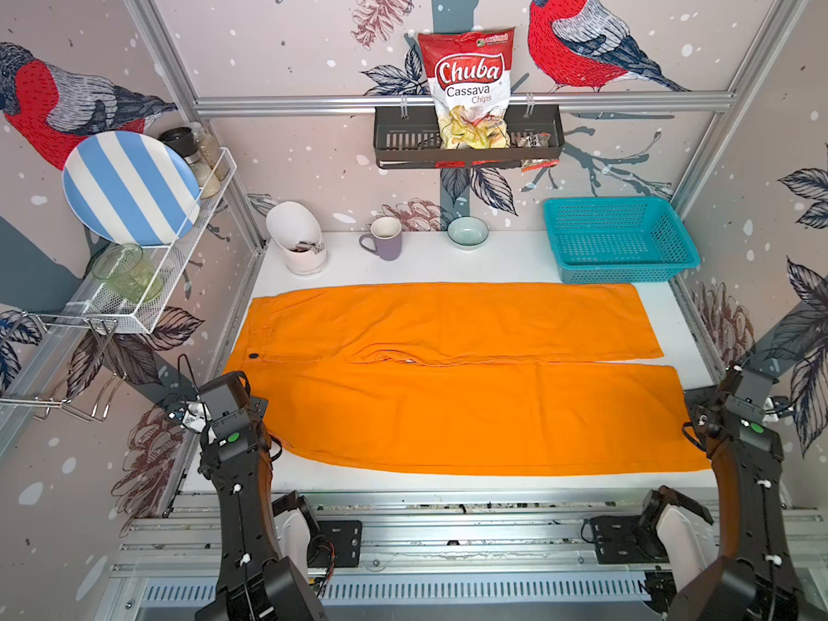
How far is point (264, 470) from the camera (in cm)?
55.7
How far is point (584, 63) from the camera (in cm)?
91.9
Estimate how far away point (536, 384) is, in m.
0.930
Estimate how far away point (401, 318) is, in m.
1.044
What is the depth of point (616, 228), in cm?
124.0
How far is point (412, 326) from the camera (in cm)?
103.8
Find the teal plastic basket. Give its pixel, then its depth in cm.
(610, 239), 123.6 cm
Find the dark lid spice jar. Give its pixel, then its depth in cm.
(182, 138), 80.5 cm
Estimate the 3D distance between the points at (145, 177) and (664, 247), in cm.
121.0
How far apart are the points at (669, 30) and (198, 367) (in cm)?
125.7
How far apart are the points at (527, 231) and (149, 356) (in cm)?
98.2
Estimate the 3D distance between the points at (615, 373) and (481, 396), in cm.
30.8
